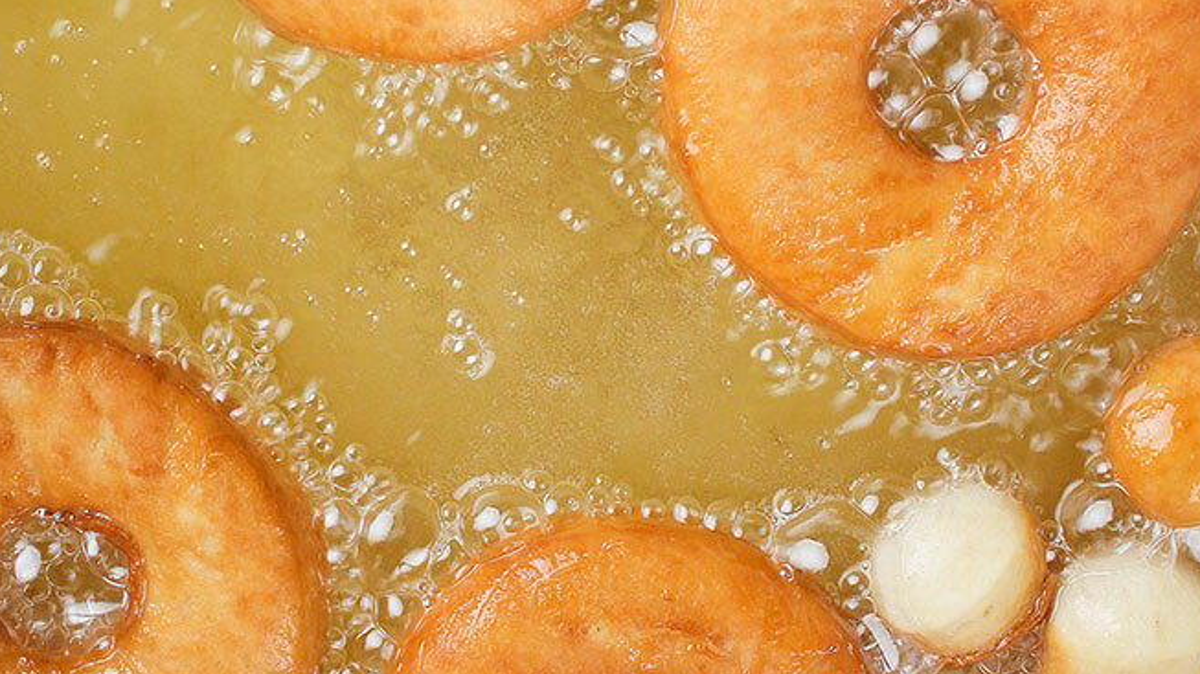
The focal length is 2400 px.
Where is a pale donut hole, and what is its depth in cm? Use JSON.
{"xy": [960, 568], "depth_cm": 36.0}
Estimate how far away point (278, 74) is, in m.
0.375
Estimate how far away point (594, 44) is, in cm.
37.4
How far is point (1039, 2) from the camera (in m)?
0.353
